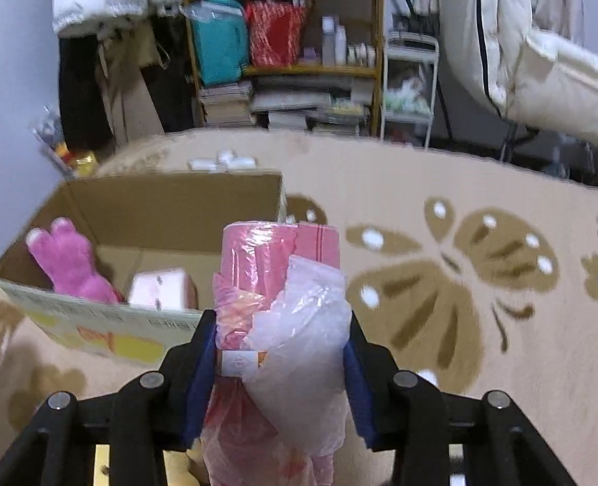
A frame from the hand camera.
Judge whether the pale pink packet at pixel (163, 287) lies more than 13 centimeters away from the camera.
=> Yes
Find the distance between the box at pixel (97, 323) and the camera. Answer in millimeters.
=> Depth: 198 millimeters.
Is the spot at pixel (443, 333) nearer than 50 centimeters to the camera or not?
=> Yes
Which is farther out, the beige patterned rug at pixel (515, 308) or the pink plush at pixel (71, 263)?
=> My answer is the beige patterned rug.
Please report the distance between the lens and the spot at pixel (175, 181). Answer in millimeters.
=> Depth: 278 millimeters.
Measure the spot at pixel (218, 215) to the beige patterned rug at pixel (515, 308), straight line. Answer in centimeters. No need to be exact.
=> Estimated: 33 centimeters.
